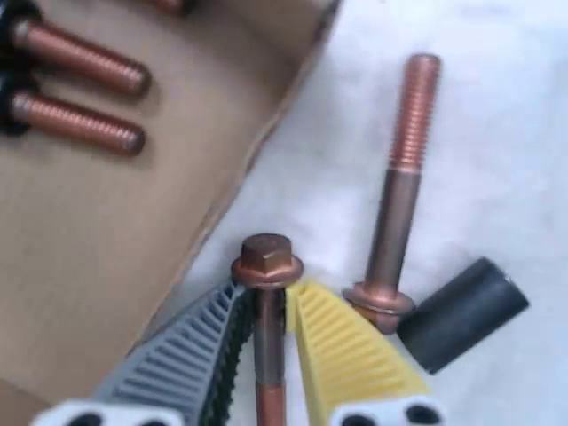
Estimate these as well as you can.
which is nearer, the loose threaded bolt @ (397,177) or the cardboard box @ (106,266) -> The loose threaded bolt is in front.
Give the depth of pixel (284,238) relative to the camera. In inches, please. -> Its depth is about 4.9 in.
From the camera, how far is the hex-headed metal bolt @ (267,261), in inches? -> 4.6 in, roughly.
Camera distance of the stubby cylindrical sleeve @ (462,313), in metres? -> Approximately 0.133 m.
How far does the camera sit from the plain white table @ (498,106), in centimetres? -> About 12.1 cm.
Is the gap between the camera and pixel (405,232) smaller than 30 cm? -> yes
